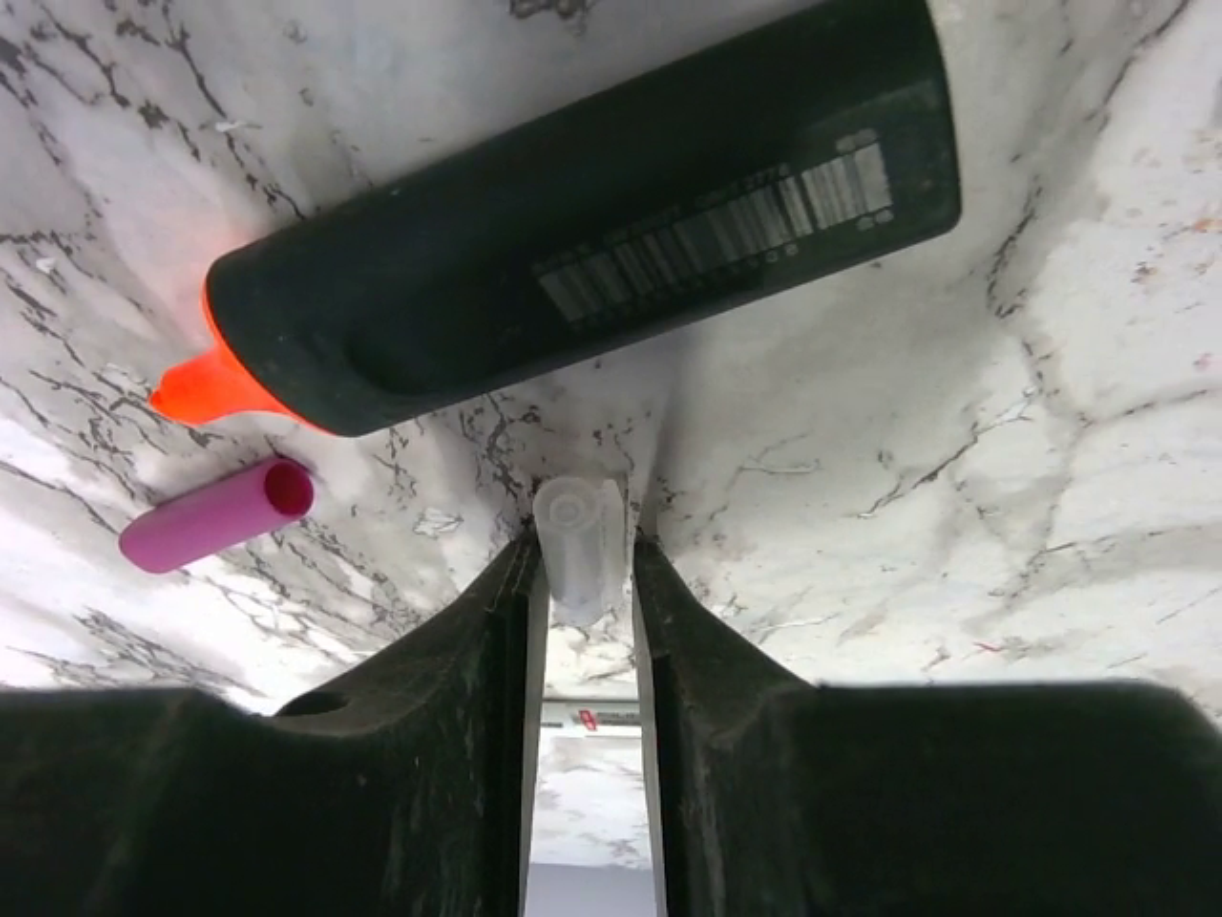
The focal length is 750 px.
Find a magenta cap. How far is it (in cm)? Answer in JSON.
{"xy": [270, 495], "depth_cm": 12.2}
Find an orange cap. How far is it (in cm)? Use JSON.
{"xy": [210, 386], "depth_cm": 9.1}
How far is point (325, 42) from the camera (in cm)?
6.8
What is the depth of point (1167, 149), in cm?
7.2
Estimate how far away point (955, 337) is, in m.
0.095
